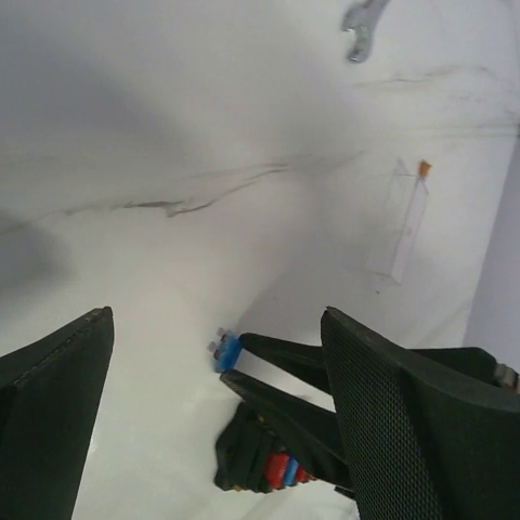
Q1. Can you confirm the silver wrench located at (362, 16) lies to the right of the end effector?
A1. yes

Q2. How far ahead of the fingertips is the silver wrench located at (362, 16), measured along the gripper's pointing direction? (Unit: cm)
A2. Ignoring sideways offset, the silver wrench located at (362, 16) is ahead of the fingertips along the tool axis by 22.1 cm.

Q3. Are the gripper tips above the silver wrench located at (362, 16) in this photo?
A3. No.

